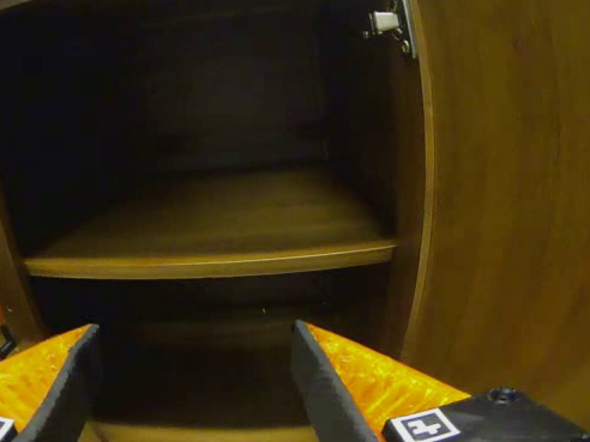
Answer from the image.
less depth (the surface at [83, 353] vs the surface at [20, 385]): The surface at [20, 385]
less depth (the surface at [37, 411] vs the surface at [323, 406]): The surface at [37, 411]
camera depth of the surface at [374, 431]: 86 mm
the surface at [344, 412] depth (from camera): 97 mm
